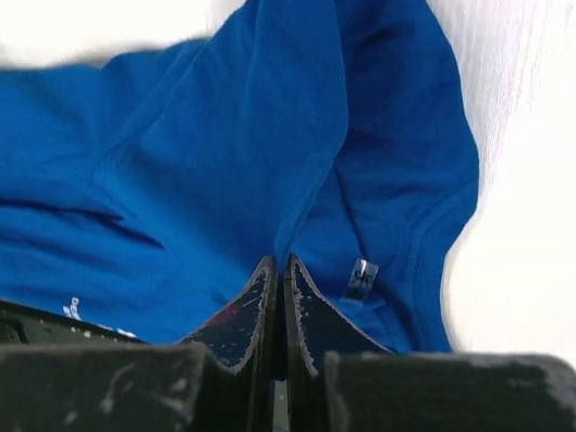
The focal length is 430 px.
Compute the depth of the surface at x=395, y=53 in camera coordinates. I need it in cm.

20.6

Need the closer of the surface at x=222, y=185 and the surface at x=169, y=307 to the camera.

surface at x=222, y=185

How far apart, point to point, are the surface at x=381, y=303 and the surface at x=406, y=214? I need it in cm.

6.1

